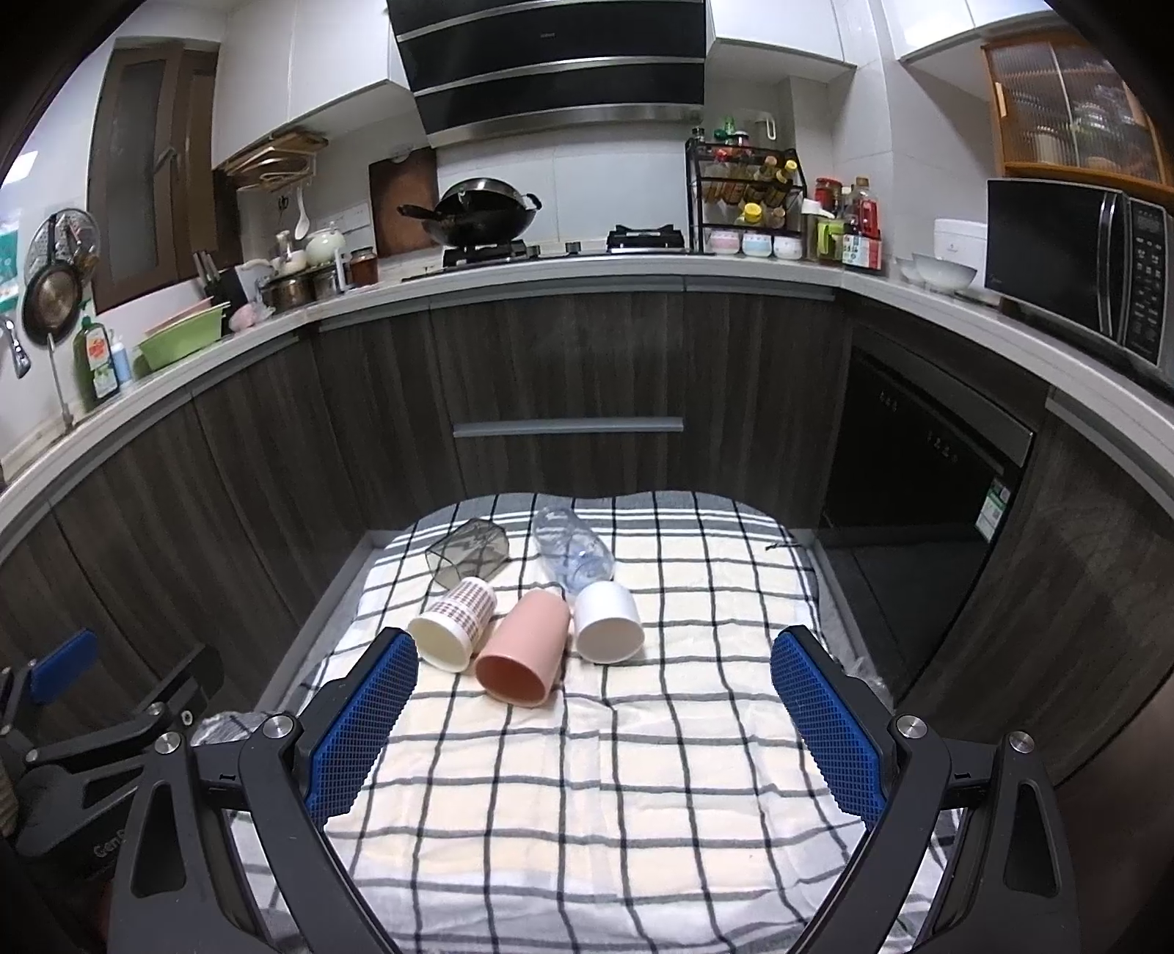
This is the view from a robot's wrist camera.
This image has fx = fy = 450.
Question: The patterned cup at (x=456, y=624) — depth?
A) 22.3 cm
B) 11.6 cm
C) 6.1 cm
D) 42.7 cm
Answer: D

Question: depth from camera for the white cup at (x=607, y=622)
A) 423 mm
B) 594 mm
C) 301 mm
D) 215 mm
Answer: A

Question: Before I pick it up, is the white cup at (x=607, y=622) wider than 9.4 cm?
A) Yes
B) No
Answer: B

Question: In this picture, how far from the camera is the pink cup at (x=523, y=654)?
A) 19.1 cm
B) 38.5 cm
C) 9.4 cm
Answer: B

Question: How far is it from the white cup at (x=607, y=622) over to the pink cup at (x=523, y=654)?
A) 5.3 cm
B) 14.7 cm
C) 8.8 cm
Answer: C

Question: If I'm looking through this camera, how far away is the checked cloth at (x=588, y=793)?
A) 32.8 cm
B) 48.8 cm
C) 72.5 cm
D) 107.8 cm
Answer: A

